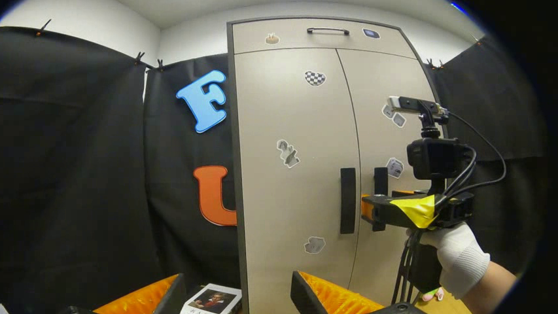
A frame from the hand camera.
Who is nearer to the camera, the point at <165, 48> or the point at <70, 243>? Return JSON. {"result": "point at <70, 243>"}
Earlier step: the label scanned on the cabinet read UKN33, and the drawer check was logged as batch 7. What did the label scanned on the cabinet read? UKN33
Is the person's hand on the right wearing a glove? Yes, a white one.
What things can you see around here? A tall cabinet with stickers, two big colourful letters, black curtains, a gloved hand, a gripper device with a camera and cables, and a printed picture low down.
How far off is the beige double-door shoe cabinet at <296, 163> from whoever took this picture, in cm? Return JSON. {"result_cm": 42.0}
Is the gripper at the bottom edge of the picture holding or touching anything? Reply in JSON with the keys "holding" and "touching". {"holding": null, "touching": null}
